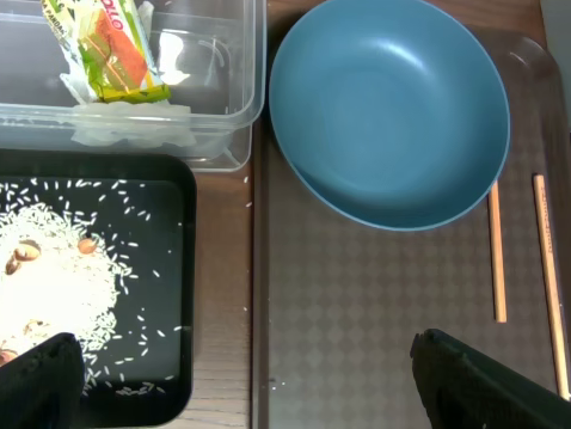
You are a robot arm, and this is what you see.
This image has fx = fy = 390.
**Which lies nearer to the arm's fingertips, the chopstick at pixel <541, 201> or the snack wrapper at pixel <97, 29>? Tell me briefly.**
It would be the snack wrapper.

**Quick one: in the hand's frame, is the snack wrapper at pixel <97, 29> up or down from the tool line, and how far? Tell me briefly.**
Move the gripper 7.0 cm up.

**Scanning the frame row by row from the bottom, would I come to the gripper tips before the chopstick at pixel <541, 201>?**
Yes.

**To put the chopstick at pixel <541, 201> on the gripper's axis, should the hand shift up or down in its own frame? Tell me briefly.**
The gripper should go down.

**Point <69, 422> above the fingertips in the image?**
No.

